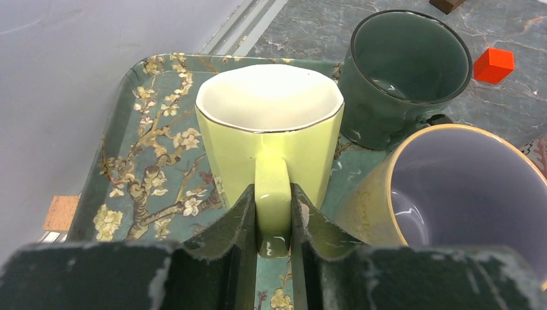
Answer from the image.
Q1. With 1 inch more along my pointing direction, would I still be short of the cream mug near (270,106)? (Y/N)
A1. Y

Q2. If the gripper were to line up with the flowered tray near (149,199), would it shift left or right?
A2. left

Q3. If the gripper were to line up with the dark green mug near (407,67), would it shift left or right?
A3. right

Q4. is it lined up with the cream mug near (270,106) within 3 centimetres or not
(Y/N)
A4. Y

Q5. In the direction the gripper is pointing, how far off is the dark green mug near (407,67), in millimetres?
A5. roughly 147 millimetres

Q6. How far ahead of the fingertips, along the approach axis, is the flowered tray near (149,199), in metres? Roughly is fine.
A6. roughly 0.05 metres

